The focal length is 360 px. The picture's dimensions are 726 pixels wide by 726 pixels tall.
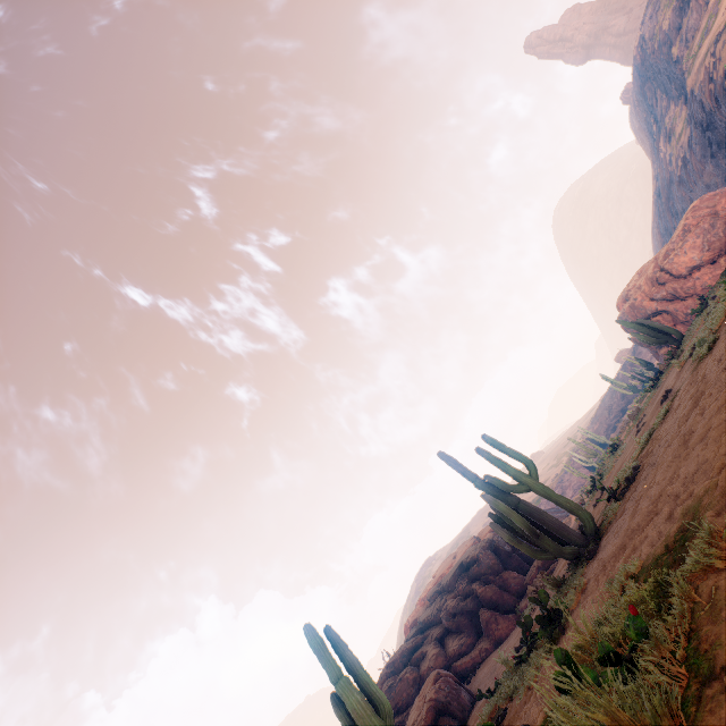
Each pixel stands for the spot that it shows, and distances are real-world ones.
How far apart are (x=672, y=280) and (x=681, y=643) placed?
29.9 metres

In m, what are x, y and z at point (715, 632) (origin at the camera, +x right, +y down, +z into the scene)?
(1.63, 1.24, 1.68)

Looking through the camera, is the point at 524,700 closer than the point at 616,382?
Yes

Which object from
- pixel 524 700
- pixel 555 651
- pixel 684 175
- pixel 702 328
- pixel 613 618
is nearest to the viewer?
pixel 555 651

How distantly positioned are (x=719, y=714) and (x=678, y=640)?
64cm

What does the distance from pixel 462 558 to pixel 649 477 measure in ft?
53.7

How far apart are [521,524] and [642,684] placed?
6.80 meters

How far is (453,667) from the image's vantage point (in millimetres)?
15430

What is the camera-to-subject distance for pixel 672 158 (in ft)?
159

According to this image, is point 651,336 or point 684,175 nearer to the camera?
point 651,336

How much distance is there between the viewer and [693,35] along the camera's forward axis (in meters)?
41.3

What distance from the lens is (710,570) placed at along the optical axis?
203 centimetres

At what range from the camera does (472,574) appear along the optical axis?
59.4 ft

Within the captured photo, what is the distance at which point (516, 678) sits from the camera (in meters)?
6.35

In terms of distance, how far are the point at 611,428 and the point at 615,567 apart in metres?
68.1

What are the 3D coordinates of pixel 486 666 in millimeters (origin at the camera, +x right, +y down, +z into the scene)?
(4630, 11416, 13656)

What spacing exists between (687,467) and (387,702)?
677 cm

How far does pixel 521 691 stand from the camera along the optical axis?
5.48 m

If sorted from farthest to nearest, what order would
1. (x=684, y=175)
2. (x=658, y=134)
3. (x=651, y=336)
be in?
(x=658, y=134)
(x=684, y=175)
(x=651, y=336)

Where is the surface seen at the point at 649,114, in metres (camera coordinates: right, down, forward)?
(48.16, -41.86, 61.03)

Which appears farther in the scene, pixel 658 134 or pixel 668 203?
pixel 658 134

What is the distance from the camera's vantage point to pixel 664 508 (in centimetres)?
374

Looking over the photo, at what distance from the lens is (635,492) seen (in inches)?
247
